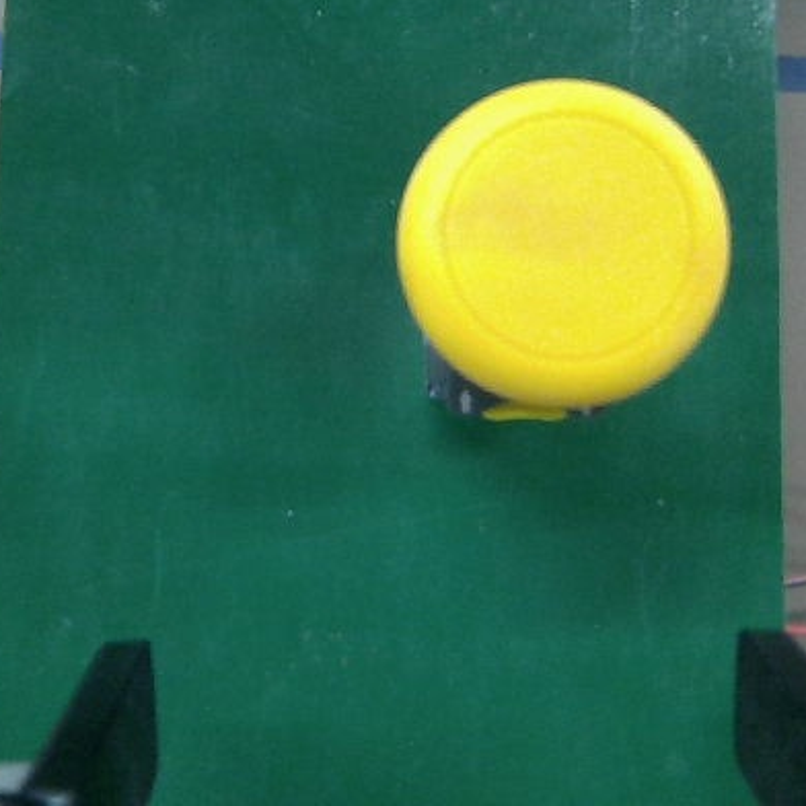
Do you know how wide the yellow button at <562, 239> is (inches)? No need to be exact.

2 in

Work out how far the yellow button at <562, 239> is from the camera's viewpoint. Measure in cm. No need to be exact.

13 cm

